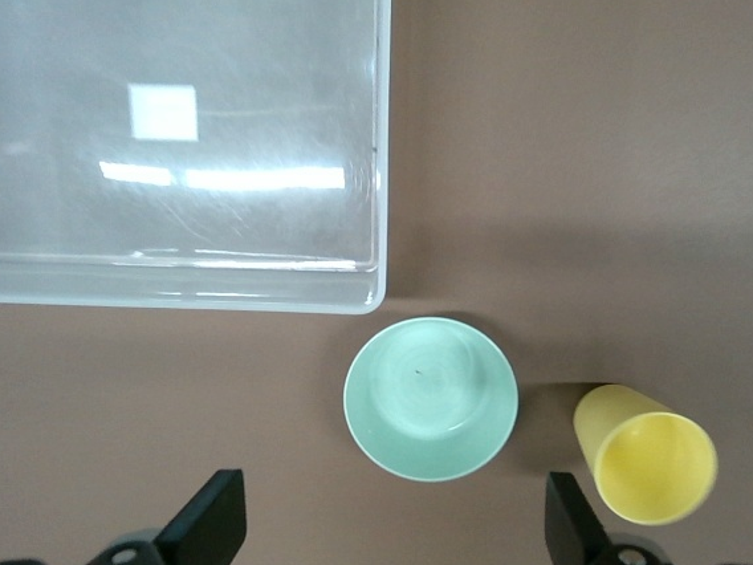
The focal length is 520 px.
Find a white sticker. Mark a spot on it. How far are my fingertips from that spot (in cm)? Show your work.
Where the fingertips would meet: at (394, 502), depth ~ 16.4 cm
White sticker: at (162, 109), depth ~ 35.6 cm
Ahead = object depth - fingertip depth = 35.6 - 16.4 = 19.2 cm
Right of the fingertips ~ -17.4 cm
Down from the fingertips ~ -20.1 cm
Distance = sqrt(ahead**2 + right**2 + down**2) = sqrt(19.2**2 + (-17.4)**2 + (-20.1)**2) = 32.8 cm
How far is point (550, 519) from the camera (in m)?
0.144
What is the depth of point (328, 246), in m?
0.376
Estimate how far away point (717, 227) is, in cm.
37.4
